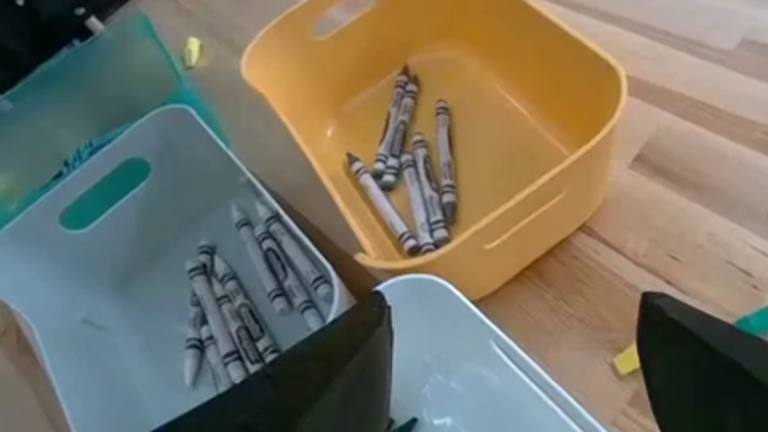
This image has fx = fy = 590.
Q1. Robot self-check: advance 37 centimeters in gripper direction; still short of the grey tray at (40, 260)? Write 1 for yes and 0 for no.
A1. 0

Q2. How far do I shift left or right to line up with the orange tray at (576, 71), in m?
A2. right 0.042

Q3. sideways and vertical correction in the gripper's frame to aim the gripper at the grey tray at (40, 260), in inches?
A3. left 9.9, down 3.3

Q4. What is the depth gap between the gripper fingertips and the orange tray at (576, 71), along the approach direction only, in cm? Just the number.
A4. 20.1

